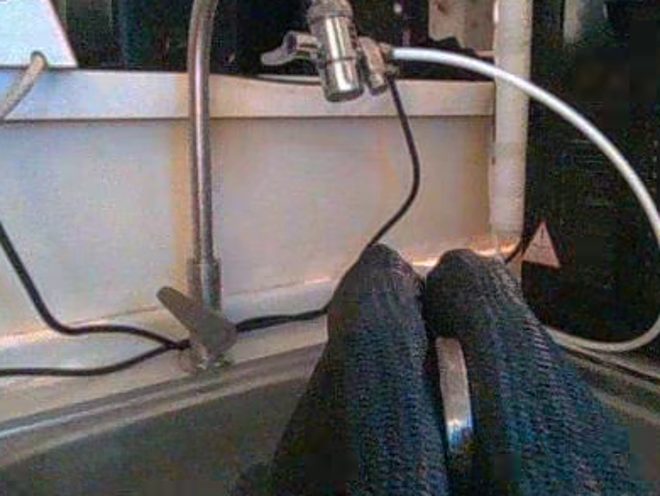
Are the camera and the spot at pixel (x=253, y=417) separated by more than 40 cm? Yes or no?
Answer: Yes.
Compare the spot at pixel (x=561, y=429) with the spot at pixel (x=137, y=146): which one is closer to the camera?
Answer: The spot at pixel (x=561, y=429).
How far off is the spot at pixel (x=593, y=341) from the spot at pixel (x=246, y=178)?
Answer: 34.7 cm.
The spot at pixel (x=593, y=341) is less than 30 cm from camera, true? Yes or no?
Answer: No.
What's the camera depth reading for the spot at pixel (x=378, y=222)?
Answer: 72.3 cm.
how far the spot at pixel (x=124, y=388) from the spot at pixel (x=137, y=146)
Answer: 19.1 cm.
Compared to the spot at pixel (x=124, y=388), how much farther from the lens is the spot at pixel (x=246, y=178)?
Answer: 8.8 cm.
